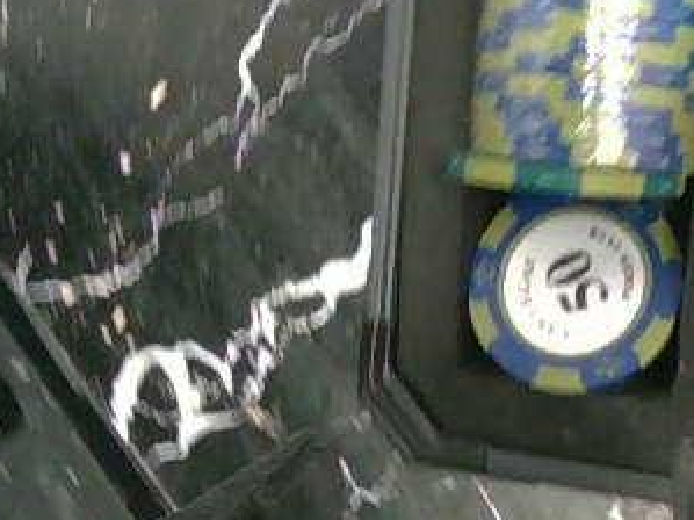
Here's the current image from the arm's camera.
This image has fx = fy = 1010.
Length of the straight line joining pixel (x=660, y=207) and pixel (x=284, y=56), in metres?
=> 0.110m.
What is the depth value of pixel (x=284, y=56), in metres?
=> 0.248m.
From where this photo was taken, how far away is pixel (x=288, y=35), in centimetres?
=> 24.7cm.
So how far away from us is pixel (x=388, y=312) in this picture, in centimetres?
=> 18.5cm.
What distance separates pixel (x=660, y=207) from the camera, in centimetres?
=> 17.0cm.
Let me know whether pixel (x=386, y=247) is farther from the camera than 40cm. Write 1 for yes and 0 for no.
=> 0
